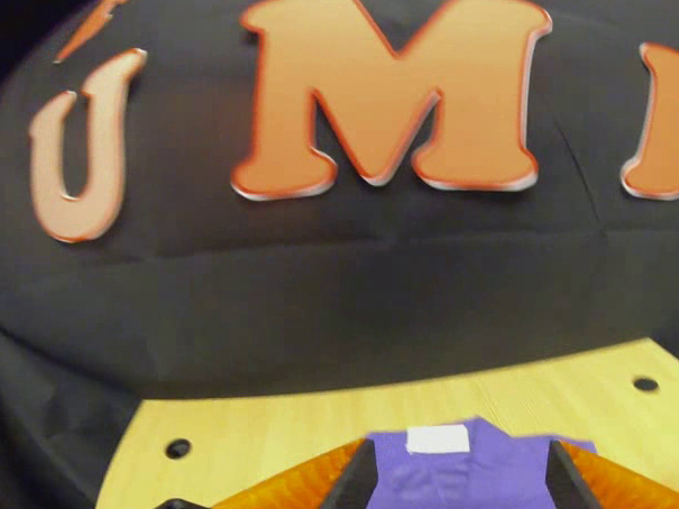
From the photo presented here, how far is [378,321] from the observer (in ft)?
1.819

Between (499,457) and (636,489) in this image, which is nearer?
(636,489)

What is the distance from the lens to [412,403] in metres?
0.561

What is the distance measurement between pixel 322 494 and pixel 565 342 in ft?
2.096

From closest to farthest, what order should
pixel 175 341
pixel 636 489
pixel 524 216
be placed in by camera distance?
1. pixel 636 489
2. pixel 524 216
3. pixel 175 341

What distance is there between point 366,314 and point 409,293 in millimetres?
77

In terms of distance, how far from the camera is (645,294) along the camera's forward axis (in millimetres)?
499

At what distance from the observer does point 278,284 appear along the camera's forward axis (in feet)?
1.749

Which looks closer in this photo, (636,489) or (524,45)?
(636,489)

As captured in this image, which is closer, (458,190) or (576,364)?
(458,190)

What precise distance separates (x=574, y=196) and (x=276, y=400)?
0.651 metres

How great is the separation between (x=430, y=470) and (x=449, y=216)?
402mm

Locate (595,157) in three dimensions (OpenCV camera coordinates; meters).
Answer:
(0.352, -0.182, 0.412)

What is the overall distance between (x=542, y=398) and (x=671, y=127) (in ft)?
1.955

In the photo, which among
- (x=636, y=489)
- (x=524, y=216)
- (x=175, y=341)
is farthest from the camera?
(x=175, y=341)

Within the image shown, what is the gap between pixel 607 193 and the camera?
43.1 cm

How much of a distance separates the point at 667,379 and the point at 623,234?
360mm

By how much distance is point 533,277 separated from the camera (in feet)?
1.645

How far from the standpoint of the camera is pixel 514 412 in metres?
0.480

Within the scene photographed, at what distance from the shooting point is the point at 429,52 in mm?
378

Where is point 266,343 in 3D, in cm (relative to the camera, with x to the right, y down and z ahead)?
(-12.9, 16.1, 58.3)

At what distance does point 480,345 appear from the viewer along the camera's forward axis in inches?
22.39

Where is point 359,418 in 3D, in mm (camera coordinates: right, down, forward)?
(19, 307, 545)
